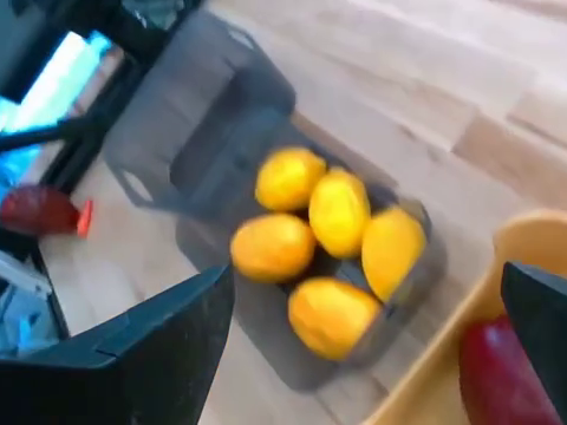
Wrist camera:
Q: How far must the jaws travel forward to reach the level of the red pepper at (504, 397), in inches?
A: 2.2 inches
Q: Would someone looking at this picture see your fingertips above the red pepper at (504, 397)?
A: yes
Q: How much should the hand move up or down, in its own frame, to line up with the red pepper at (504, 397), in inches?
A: down 4.0 inches
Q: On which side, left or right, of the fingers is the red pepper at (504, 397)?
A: right
